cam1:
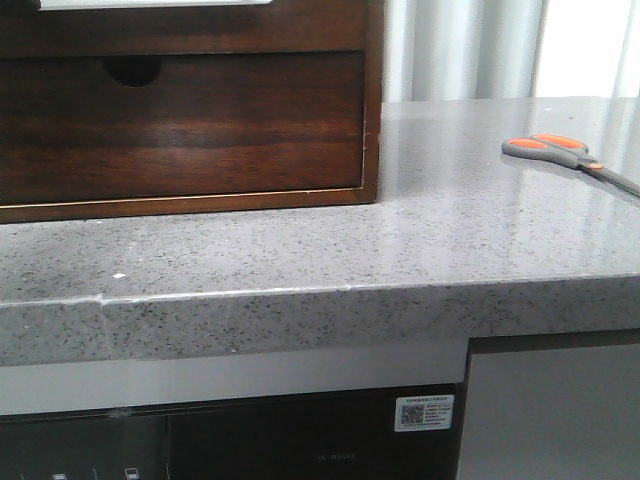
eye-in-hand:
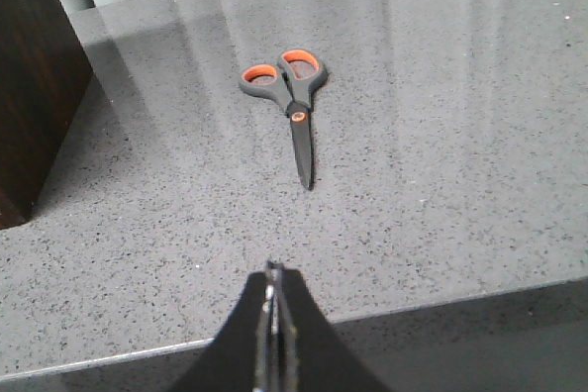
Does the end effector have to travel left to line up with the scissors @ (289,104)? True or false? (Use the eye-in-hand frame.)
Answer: False.
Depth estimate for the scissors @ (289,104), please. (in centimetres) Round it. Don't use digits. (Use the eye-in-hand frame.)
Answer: Forty centimetres.
